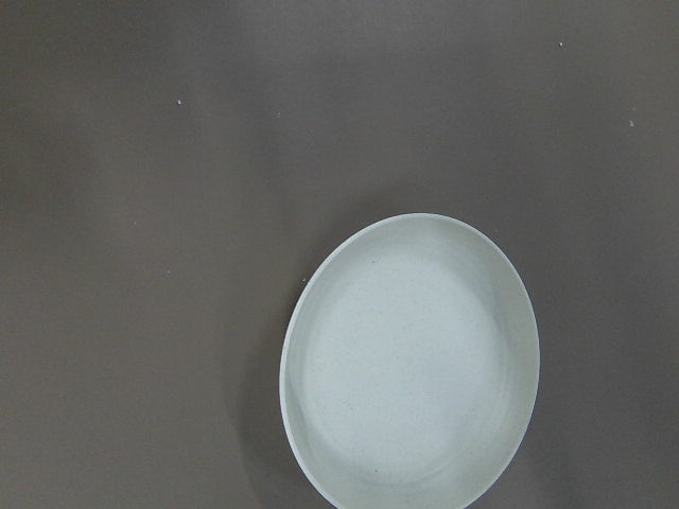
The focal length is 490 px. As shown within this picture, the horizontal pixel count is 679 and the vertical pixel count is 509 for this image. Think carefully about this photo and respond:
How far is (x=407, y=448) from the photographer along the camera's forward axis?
338mm

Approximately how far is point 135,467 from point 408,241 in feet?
0.70

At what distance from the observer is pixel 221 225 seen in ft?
0.96

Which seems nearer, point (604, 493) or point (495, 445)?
point (495, 445)

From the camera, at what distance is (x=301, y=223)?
31.5 centimetres

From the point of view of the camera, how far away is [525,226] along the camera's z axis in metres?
0.40

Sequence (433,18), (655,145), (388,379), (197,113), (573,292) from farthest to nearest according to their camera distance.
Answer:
(655,145), (573,292), (433,18), (388,379), (197,113)

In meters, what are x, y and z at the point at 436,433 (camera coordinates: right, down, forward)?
(0.068, 0.125, 0.349)

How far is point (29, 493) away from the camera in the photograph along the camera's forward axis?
0.796 ft

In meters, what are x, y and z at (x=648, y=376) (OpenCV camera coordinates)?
(0.287, 0.111, 0.458)

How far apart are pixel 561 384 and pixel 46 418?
14.61 inches

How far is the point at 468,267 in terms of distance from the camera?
0.36 m

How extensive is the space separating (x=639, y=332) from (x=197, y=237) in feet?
1.33

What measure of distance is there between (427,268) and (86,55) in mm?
246

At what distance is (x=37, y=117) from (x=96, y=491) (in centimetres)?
19.6

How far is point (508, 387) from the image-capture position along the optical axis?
1.207ft

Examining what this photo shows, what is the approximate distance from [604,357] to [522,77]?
25.1 centimetres

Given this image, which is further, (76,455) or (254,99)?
(254,99)

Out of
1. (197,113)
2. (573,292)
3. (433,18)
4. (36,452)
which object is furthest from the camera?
(573,292)

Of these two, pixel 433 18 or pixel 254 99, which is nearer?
pixel 254 99

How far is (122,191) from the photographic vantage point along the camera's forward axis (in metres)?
0.27

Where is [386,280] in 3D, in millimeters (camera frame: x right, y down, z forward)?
(32, 16, 337)

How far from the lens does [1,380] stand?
0.788 feet
